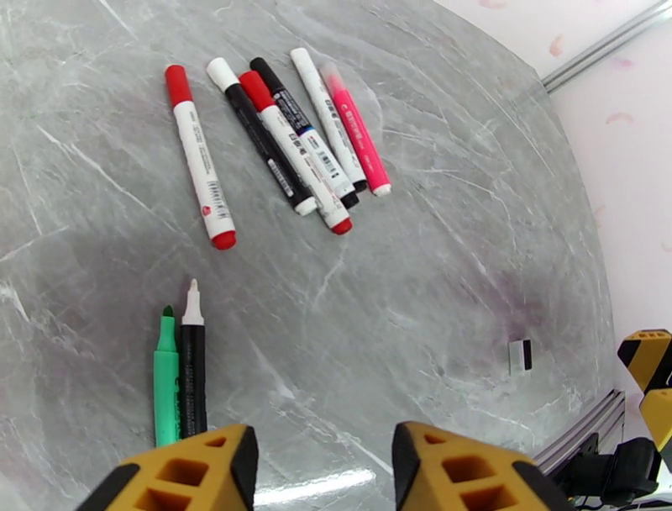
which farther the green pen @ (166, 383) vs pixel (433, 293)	pixel (433, 293)
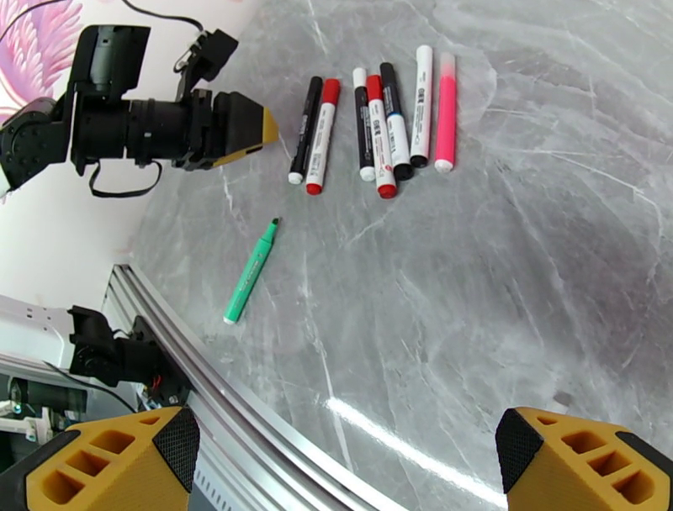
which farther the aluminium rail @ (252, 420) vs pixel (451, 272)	the aluminium rail @ (252, 420)
